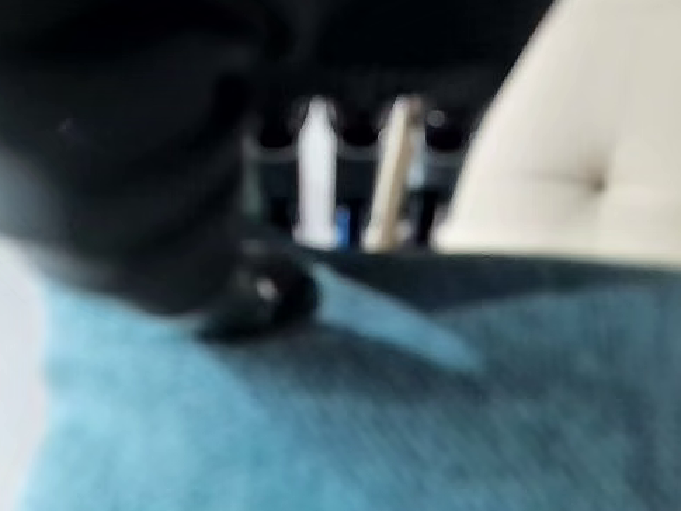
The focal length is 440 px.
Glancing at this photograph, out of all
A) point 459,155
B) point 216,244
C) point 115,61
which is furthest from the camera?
point 459,155

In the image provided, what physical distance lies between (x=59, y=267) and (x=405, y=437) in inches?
2.53

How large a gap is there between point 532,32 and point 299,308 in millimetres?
63

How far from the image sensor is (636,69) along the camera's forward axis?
522 millimetres

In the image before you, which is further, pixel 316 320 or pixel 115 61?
pixel 316 320

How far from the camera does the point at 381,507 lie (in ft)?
0.24

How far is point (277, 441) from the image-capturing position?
8.0 centimetres

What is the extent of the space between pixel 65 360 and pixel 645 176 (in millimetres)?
589

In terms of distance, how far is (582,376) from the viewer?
90mm

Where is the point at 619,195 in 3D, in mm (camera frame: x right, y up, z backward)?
(320, 66, -533)

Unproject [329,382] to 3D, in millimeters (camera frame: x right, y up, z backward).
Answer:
(-2, -25, -85)

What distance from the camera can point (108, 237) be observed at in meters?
0.06

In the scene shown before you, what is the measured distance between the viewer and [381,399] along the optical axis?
8.3 cm

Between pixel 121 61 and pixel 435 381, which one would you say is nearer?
pixel 121 61

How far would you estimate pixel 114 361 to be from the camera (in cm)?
9.2

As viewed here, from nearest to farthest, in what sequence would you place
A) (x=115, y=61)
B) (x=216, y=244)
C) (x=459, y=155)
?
(x=115, y=61), (x=216, y=244), (x=459, y=155)

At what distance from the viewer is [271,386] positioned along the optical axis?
0.279 ft

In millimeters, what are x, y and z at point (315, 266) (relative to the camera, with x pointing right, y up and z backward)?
(-5, -2, -95)

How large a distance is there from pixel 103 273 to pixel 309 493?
5.1 centimetres

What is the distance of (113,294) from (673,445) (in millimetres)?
110

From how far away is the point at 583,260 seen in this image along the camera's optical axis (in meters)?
0.11

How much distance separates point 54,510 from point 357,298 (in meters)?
0.07
